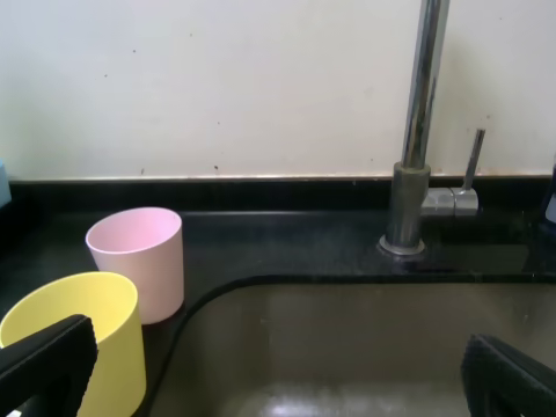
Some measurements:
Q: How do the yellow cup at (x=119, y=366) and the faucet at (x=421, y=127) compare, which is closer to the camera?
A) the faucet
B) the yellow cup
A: B
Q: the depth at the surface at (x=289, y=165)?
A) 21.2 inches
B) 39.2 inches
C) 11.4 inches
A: A
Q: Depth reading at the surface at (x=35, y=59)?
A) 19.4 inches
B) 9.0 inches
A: A
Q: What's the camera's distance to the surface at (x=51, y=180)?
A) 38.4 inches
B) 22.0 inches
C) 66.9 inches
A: B
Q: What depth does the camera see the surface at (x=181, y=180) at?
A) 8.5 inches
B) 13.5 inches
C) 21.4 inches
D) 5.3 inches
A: C
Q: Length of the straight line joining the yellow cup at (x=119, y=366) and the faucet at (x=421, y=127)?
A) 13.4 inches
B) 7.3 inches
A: A
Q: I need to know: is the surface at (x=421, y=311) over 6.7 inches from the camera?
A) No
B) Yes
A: B
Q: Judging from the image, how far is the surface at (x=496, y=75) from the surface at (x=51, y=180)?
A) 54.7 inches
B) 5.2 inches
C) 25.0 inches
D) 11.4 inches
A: C
